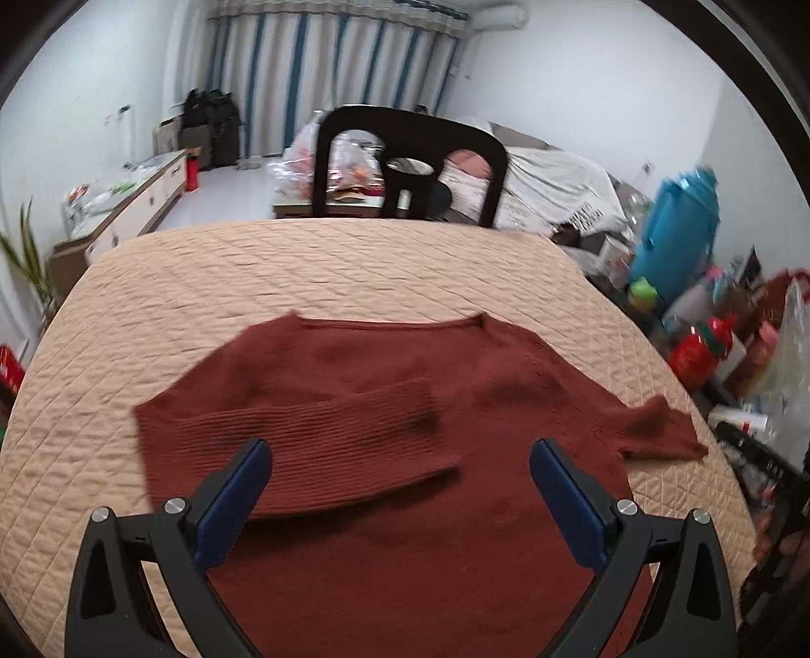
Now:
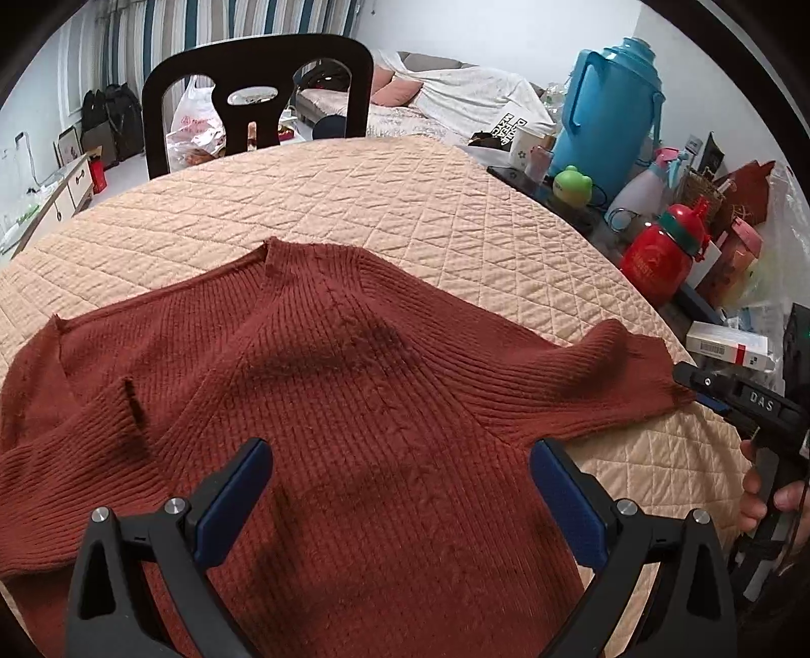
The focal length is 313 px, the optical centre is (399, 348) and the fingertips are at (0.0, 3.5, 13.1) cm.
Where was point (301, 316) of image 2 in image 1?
[515, 367]
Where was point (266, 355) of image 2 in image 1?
[500, 384]
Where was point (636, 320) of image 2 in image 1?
[674, 400]
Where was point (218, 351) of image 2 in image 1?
[468, 375]
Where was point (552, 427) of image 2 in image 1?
[626, 447]
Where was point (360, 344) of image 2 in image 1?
[546, 388]
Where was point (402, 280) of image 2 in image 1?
[556, 357]
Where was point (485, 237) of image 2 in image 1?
[590, 333]
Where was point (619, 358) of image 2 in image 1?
[662, 420]
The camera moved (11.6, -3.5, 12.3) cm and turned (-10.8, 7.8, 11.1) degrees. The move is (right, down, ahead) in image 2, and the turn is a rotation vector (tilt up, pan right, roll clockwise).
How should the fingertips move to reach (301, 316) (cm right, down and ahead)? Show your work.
In image 1: (515, 367)
Lens distortion: too large to triangulate
Estimated depth ≈ 15.7 cm
Right of the camera ≈ -5.1 cm
Down from the camera ≈ -1.7 cm
From the fingertips = (right, down, depth) - fingertips = (-5.1, -1.7, 15.7) - (0.0, 3.5, 13.1) = (-5.1, -5.2, 2.6) cm
Would closing now pinch that exact spot? no
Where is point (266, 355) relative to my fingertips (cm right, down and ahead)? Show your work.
In image 1: (500, 384)
Lens distortion: too large to triangulate
Estimated depth ≈ 14.1 cm
Right of the camera ≈ -6.4 cm
Down from the camera ≈ 0.3 cm
From the fingertips = (right, down, depth) - fingertips = (-6.4, 0.3, 14.1) - (0.0, 3.5, 13.1) = (-6.4, -3.2, 1.0) cm
Would closing now pinch that exact spot? no
